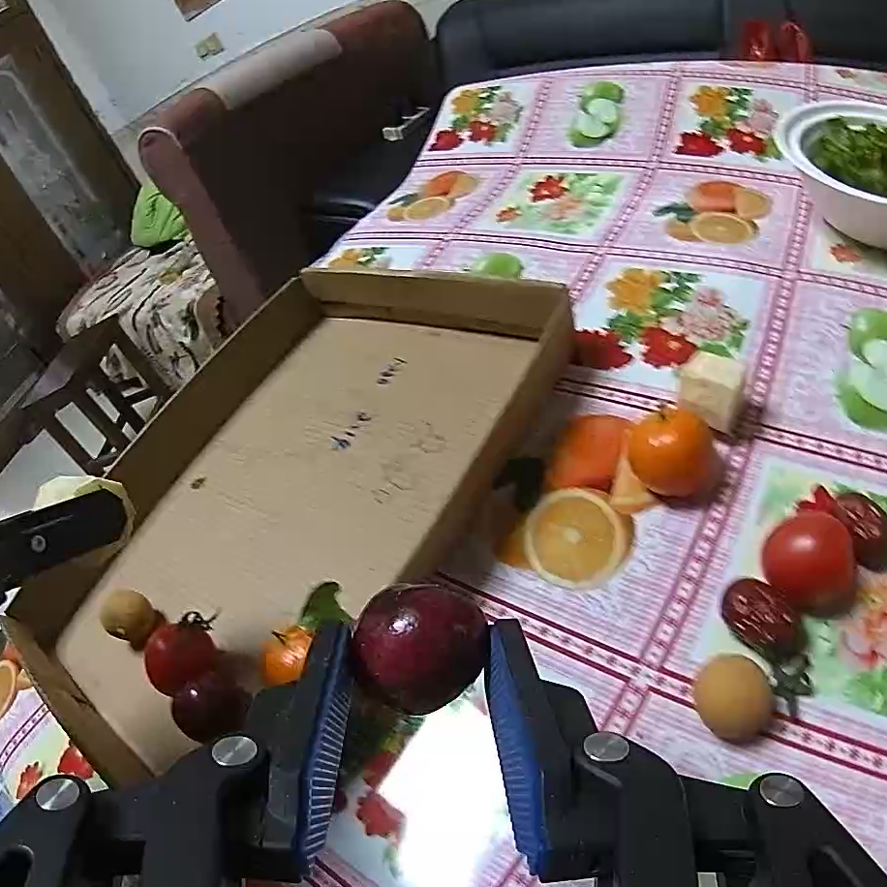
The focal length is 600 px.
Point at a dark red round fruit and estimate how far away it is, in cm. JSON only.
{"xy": [420, 662], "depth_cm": 11.3}
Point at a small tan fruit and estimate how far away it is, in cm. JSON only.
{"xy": [128, 614], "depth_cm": 26.5}
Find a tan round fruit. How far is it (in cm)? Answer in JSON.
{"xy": [735, 694], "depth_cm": 15.5}
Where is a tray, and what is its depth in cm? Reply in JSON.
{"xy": [447, 292], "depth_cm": 33.4}
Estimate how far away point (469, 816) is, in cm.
17.9
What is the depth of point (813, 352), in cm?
24.3
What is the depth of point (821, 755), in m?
0.14
